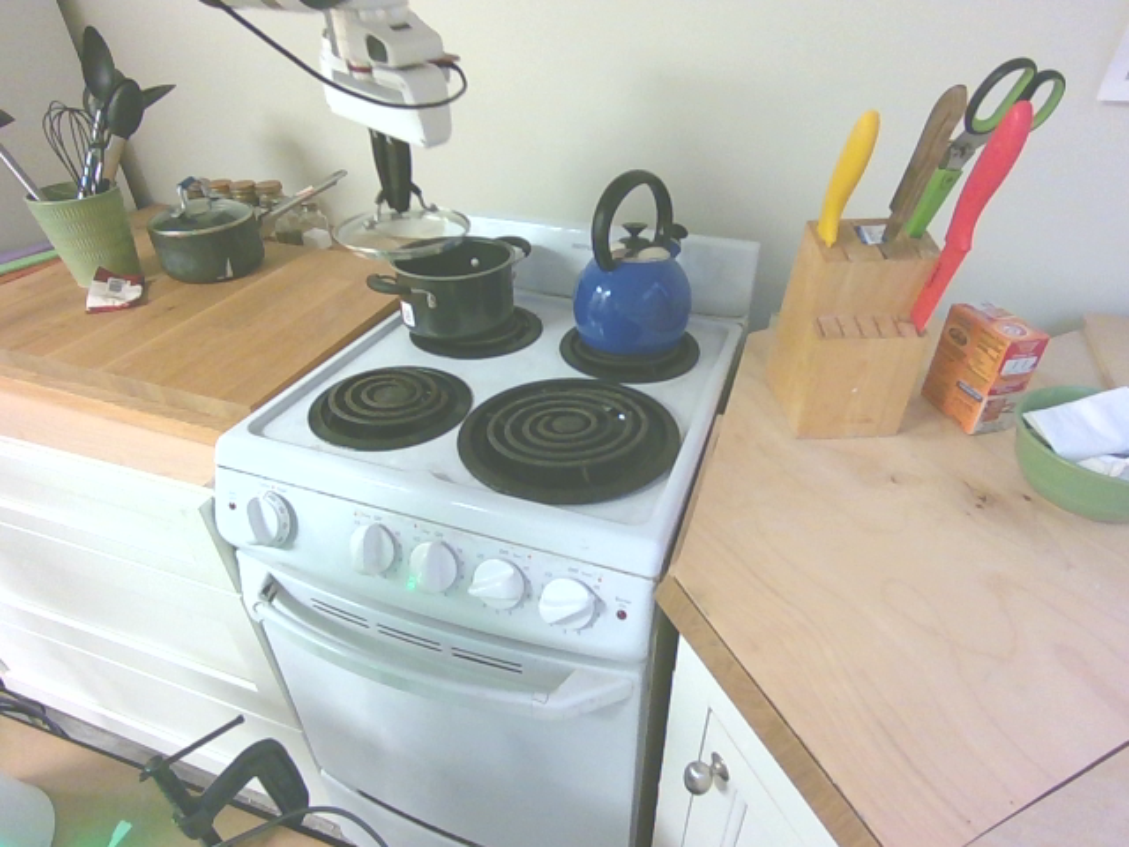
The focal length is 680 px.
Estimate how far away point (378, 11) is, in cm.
66.5
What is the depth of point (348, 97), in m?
0.767
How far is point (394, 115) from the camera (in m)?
0.718
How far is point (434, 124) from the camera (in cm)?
69.9
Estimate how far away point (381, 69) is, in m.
0.679
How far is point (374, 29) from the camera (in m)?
0.659
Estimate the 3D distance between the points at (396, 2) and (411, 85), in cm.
8.5
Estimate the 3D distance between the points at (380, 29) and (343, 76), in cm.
12.1
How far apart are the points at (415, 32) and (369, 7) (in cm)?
4.8
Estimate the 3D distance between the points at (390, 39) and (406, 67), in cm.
2.7
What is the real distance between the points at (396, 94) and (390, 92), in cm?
1.0
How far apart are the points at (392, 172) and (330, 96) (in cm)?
11.7
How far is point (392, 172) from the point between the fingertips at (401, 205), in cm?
5.0
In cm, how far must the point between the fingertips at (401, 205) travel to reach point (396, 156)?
6.8
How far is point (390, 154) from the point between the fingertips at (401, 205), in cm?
7.0
